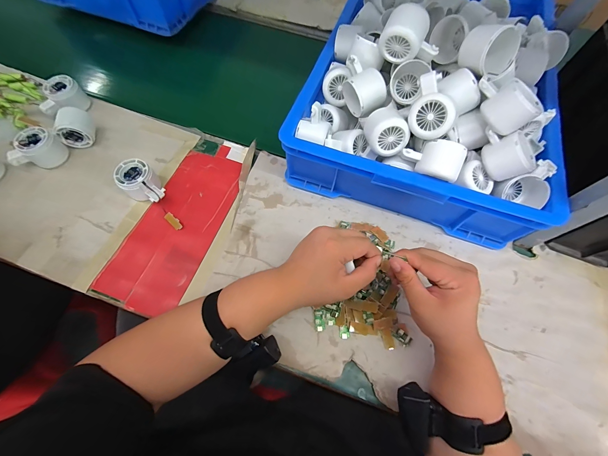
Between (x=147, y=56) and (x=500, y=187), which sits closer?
(x=500, y=187)

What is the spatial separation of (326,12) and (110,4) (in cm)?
52.7

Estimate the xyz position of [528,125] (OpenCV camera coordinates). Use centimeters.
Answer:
(31.8, -14.5, 38.3)

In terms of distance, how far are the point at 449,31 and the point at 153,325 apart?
1.969 feet

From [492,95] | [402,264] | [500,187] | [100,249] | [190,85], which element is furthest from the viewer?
[190,85]

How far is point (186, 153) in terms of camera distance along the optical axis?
1.744 ft

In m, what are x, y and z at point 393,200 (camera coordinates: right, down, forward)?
(0.162, -0.050, 0.488)

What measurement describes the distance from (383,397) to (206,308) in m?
0.268

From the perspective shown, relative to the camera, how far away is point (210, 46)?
0.831 m

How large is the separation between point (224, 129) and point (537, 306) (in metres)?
1.051

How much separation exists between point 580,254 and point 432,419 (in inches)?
15.69

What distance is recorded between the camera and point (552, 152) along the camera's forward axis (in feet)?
1.356

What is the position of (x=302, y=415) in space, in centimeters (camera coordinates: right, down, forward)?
(-0.3, 32.6, 46.9)

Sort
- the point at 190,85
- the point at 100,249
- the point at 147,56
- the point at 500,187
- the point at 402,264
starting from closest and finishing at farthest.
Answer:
the point at 402,264 → the point at 500,187 → the point at 100,249 → the point at 147,56 → the point at 190,85

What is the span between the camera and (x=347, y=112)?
18.41 inches

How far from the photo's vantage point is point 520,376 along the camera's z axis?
389mm

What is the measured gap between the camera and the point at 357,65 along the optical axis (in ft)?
1.316

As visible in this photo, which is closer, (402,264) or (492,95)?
(402,264)

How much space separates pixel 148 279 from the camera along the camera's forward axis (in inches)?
16.91

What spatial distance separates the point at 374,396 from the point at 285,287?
204 mm

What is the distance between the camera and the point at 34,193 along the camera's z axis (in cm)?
50.2

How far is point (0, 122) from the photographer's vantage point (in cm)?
55.1
